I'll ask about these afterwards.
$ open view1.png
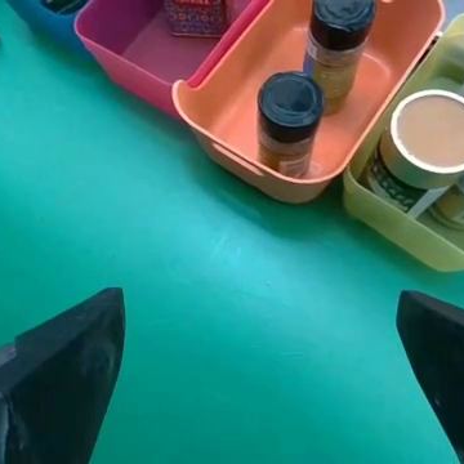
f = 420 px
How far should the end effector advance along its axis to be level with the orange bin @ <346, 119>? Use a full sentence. In the pointing direction, the distance still to close between the jaws and the orange bin @ <346, 119> is 295 millimetres.
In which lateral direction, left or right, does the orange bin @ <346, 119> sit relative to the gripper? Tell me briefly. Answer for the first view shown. The orange bin @ <346, 119> lies to the gripper's right.
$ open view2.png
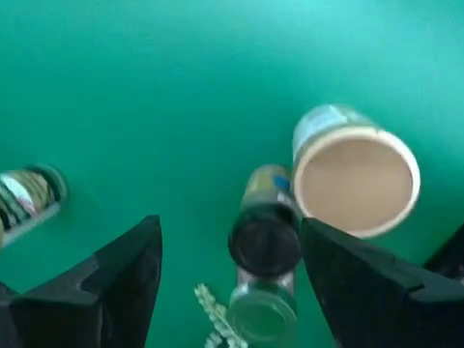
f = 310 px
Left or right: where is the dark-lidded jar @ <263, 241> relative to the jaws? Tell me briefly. Measured against the claw, the dark-lidded jar @ <263, 241> lies right.
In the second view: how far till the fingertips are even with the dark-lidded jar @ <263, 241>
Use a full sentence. Projected onto the approach axis, the distance from the fingertips to the dark-lidded jar @ <263, 241> comes to 57 millimetres.
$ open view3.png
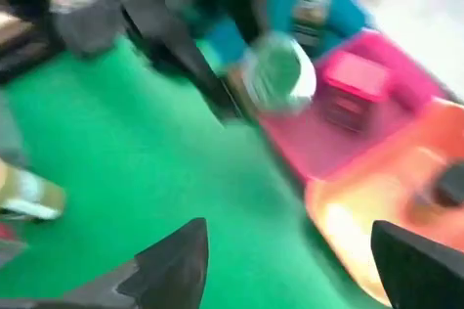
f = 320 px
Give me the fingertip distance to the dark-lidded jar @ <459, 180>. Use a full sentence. The gap from the gripper tips to the dark-lidded jar @ <459, 180> is around 236 millimetres.
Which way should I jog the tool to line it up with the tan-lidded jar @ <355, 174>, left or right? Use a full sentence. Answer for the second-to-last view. Relative to my fingers, the tan-lidded jar @ <355, 174> is on my right.
